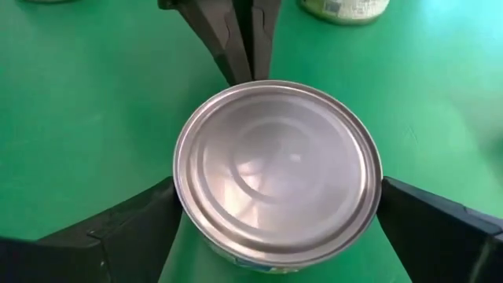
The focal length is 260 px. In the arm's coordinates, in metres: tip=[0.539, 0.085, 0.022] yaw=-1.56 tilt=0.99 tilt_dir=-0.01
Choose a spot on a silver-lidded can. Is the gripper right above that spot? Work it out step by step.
Silver-lidded can: pixel (277, 170)
Going straight down, the gripper lands at: (278, 185)
Error right in the picture ≈ -0.002 m
Error up in the picture ≈ 0.001 m
Picture right, in the arm's axes = (cos(yaw), sin(yaw)) = (cos(-1.56), sin(-1.56)) = (0.011, -1.000)
Picture up, in the arm's axes = (-sin(yaw), cos(yaw)) = (1.000, 0.011)
Move = error right * picture right + error up * picture up = -0.002 * (0.011, -1.000) + 0.001 * (1.000, 0.011) = (0.001, 0.002) m
Goal = tip + move = (0.539, 0.085) + (0.001, 0.002) = (0.540, 0.087) m
Length of the move = sqrt(0.001^2 + 0.002^2) = 0.002 m
Lined up (within 0.02 m)? 0.002 < 0.02, so yes
